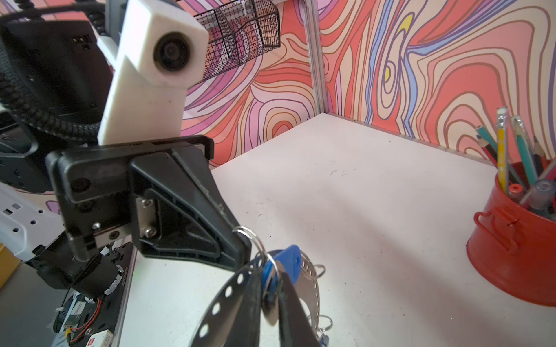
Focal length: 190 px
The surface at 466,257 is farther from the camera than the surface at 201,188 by 14.9 cm.
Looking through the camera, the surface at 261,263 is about 9.5 cm away.
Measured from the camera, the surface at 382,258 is 29.3 cm away.
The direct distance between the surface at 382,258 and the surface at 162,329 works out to 35.9 cm.
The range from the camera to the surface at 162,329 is 30.9 cm.
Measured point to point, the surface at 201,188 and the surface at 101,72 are 13.0 cm apart.
